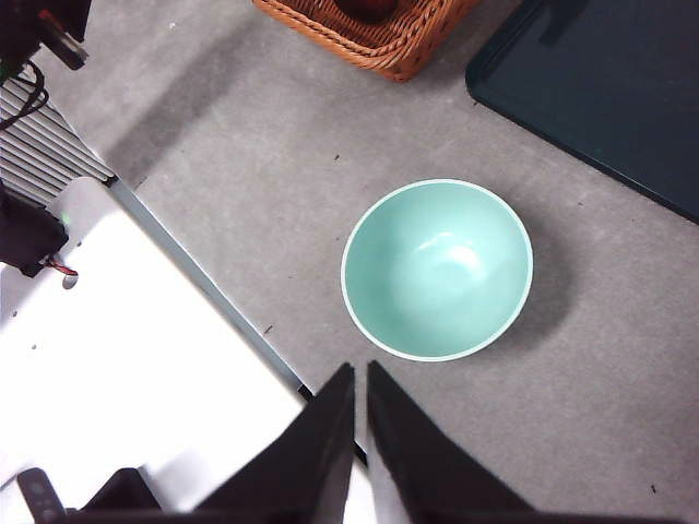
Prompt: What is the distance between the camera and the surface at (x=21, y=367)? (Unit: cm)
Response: 46.4 cm

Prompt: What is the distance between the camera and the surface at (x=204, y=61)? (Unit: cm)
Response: 52.6 cm

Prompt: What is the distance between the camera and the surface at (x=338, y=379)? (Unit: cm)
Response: 11.0 cm

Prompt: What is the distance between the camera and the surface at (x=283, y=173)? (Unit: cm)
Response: 44.1 cm

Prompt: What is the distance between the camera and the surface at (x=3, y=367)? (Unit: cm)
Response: 47.2 cm

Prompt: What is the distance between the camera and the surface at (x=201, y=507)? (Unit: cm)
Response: 6.8 cm

